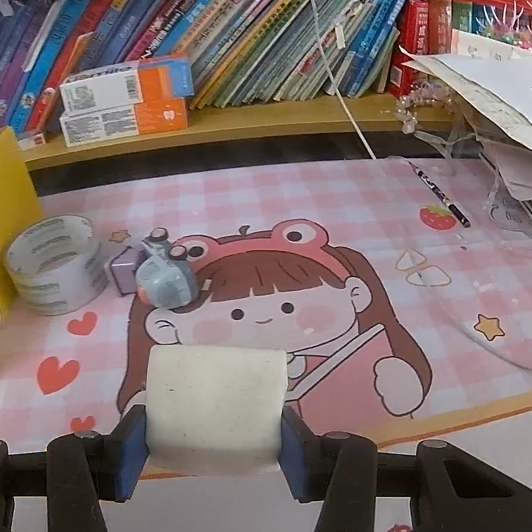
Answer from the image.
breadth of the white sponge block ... 4.3 cm
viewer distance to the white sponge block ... 13.8 cm
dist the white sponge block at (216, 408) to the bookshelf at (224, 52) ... 46.4 cm
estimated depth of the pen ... 39.9 cm
